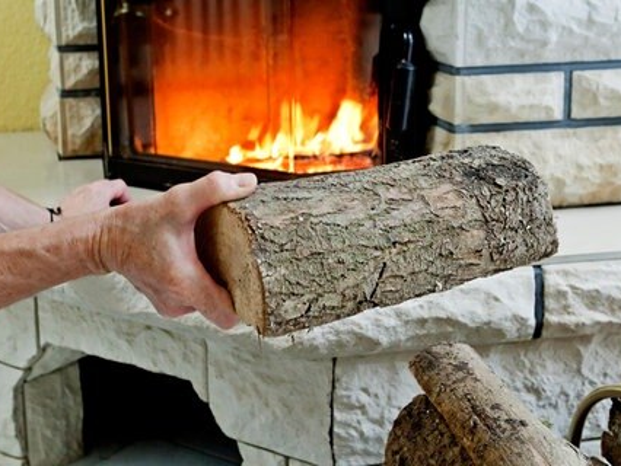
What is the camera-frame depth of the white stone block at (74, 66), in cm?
225.8
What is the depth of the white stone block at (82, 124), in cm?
228.3
